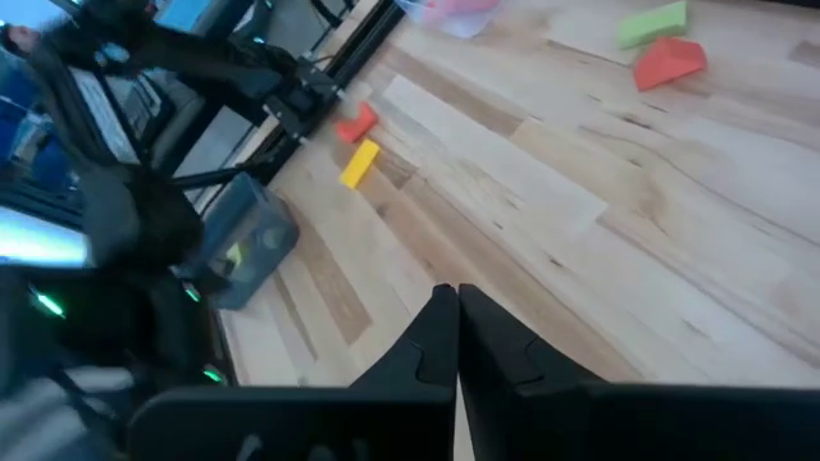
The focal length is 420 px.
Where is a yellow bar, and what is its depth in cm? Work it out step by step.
Position in the image: (363, 159)
Opposite edges: (345, 185), (373, 142)
Size in the image = sqrt((373 - 345)**2 + (185 - 142)**2) = 51 px
Real size ~ 7.6 cm
Depth = focal length * real size / size in the image = 420 * 7.6 / 51 = 62.6 cm
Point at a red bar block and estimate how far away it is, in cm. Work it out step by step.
Position in the image: (351, 128)
Opposite edges: (341, 137), (372, 110)
Size in the image = sqrt((372 - 341)**2 + (137 - 110)**2) = 41 px
Real size ~ 6.6 cm
Depth = focal length * real size / size in the image = 420 * 6.6 / 41 = 67.6 cm
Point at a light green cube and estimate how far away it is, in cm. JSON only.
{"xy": [659, 23], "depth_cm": 41.1}
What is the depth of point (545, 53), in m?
0.50
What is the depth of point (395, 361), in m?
0.07
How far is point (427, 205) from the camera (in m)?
0.52
